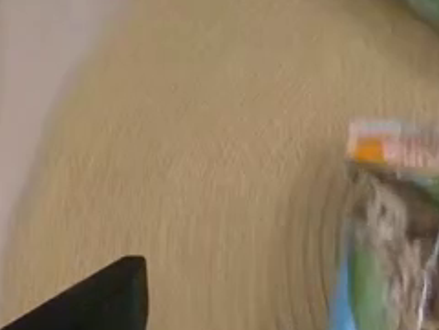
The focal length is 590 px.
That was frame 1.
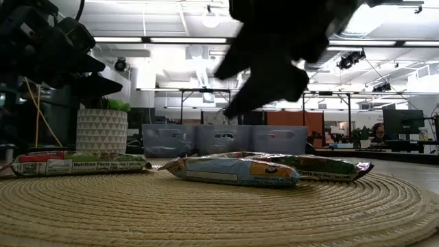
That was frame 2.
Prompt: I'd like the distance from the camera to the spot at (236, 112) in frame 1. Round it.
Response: 22 centimetres.

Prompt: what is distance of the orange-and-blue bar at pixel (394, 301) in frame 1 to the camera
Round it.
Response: 16 centimetres.

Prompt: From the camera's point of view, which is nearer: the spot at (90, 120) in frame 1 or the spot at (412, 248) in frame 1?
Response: The spot at (412, 248) in frame 1.

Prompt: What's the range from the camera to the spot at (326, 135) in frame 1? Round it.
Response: 20 centimetres.

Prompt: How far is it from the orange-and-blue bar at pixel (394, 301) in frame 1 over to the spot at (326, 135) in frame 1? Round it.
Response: 6 centimetres.

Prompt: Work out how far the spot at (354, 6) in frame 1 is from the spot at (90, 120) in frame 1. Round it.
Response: 11 centimetres.

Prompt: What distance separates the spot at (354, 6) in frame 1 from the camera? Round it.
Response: 22 centimetres.

